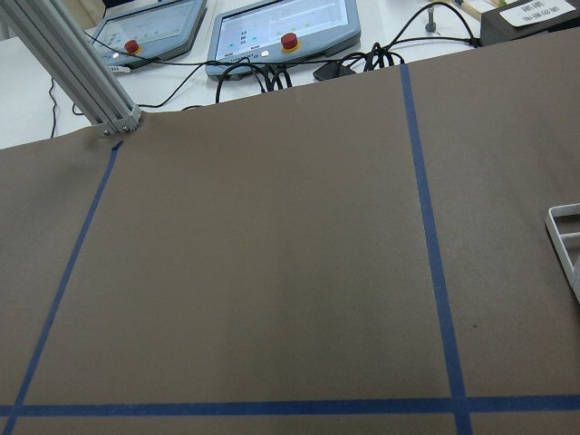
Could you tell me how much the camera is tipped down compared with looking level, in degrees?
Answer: 51°
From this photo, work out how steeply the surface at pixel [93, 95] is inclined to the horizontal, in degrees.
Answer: 89°
